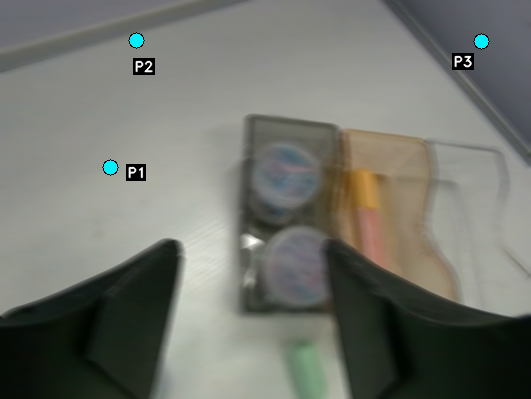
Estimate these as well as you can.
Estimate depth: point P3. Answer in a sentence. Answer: The depth of point P3 is 463 millimeters.
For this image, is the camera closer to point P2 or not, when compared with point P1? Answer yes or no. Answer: No.
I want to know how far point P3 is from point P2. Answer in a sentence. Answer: Point P3 and point P2 are 434 millimeters apart.
